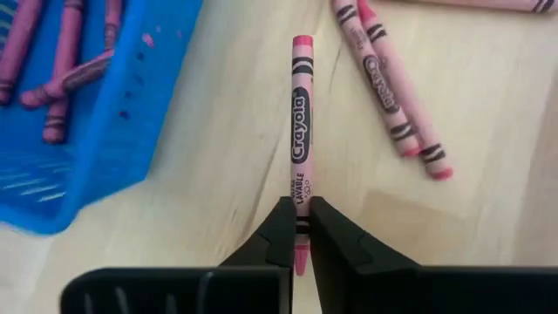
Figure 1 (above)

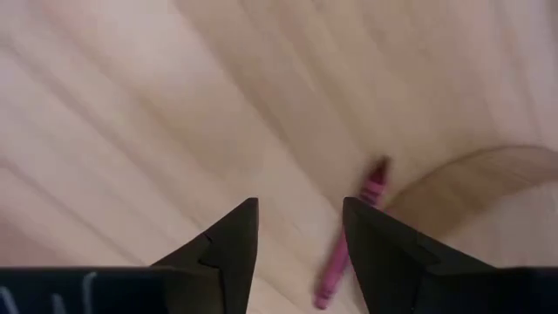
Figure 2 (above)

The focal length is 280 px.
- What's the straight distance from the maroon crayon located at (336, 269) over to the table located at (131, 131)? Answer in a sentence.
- A straight line from the maroon crayon located at (336, 269) to the table located at (131, 131) would be 12.0cm long.
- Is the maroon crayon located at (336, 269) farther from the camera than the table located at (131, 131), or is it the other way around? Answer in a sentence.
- Out of the maroon crayon located at (336, 269) and the table located at (131, 131), the one further from the camera is the maroon crayon.
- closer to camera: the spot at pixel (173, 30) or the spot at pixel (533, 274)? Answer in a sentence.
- In the comparison between the spot at pixel (173, 30) and the spot at pixel (533, 274), the closer to the camera is the spot at pixel (533, 274).
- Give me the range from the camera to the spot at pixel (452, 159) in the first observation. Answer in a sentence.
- Looking through the camera, the spot at pixel (452, 159) in the first observation is about 13.0cm away.
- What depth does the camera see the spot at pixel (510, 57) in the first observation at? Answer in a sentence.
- From the lens, the spot at pixel (510, 57) in the first observation is about 13.2cm away.
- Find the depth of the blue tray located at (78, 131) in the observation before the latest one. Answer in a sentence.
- The camera sees the blue tray located at (78, 131) in the observation before the latest one at a depth of 13.8cm.
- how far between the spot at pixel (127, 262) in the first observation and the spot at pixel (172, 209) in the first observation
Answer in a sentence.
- The distance separating the spot at pixel (127, 262) in the first observation and the spot at pixel (172, 209) in the first observation is roughly 3.3cm.
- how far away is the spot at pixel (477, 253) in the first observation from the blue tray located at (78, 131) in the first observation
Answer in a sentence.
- The 3D distance between the blue tray located at (78, 131) in the first observation and the spot at pixel (477, 253) in the first observation comes to 19.6cm.
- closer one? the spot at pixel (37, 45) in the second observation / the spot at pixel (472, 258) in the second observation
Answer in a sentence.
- Weighing the spot at pixel (37, 45) in the second observation against the spot at pixel (472, 258) in the second observation for camera distance, the nearer is the spot at pixel (472, 258) in the second observation.
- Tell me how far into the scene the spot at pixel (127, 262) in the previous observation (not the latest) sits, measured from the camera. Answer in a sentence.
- The spot at pixel (127, 262) in the previous observation (not the latest) has a depth from the camera of 13.6cm.
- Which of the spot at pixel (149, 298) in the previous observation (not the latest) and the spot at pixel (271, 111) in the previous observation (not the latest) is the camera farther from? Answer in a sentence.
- Of the spot at pixel (149, 298) in the previous observation (not the latest) and the spot at pixel (271, 111) in the previous observation (not the latest), the more remote from the camera is the spot at pixel (271, 111) in the previous observation (not the latest).
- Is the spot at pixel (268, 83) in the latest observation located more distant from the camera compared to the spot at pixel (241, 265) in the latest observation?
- Yes.
